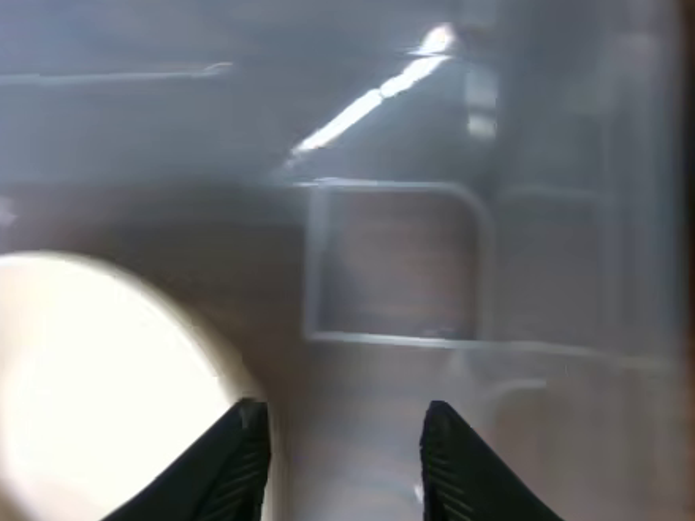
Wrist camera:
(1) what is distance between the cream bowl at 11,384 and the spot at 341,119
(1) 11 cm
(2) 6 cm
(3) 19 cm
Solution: (3) 19 cm
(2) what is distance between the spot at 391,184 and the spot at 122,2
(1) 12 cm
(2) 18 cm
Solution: (2) 18 cm
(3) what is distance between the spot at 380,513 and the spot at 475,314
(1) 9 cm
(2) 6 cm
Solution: (1) 9 cm
